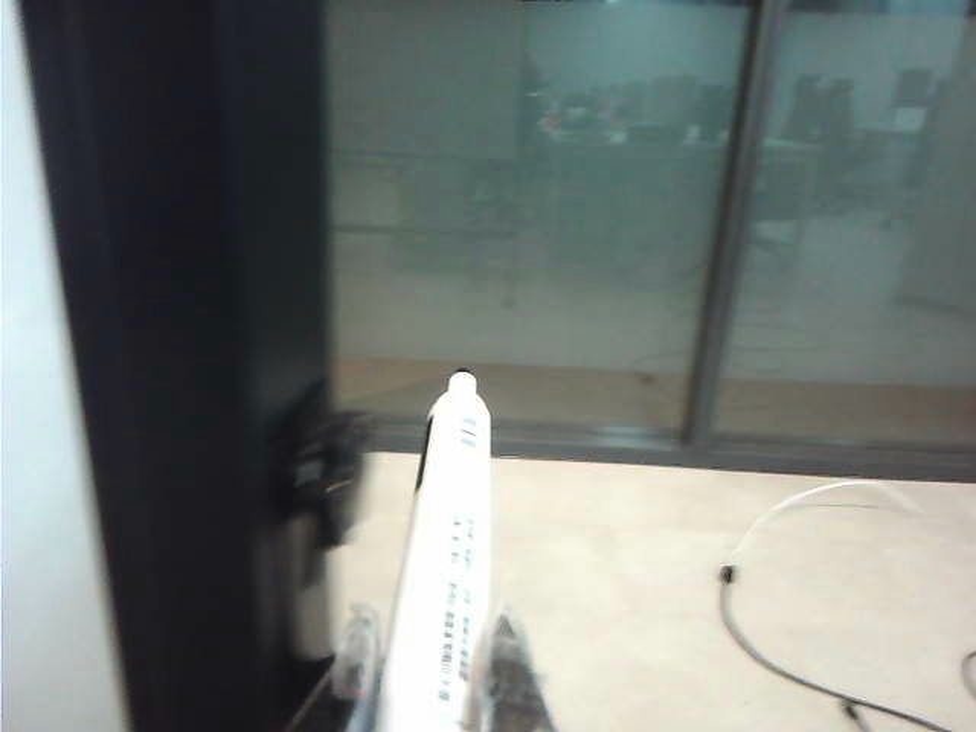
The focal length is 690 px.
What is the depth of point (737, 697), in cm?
119.8
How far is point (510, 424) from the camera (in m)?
1.810
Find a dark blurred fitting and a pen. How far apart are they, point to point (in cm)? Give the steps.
Dark blurred fitting: at (313, 473), depth ≈ 11.7 cm
Pen: at (447, 534), depth ≈ 11.4 cm
Offset across the image ≈ 2.5 cm
Depth offset = 11.7 - 11.4 = 0.3 cm
Straight-line distance = sqrt(offset across the image^2 + depth offset^2) = sqrt(2.5^2 + 0.3^2) = 2.5 cm
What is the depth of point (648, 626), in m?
1.331
